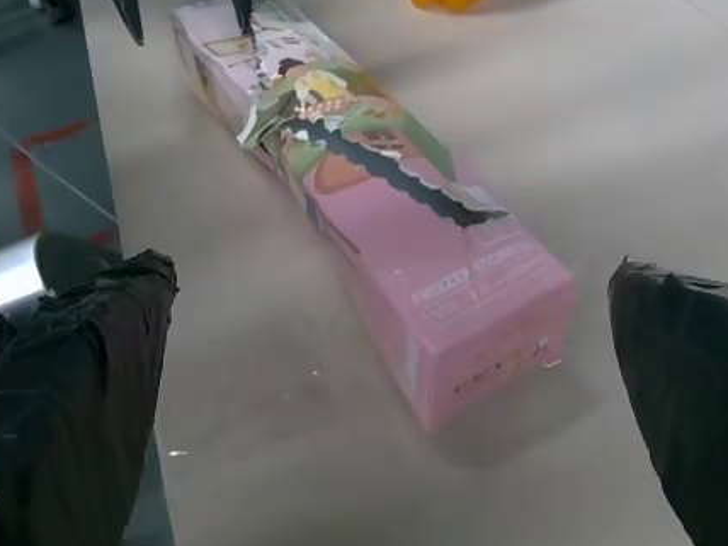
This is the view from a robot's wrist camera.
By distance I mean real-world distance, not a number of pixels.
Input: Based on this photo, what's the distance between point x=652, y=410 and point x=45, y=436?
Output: ~0.073 m.
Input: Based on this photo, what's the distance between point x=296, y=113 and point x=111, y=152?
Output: ~0.134 m.
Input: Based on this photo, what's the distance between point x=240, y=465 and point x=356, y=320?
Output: ~0.074 m.
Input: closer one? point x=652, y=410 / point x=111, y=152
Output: Point x=652, y=410.
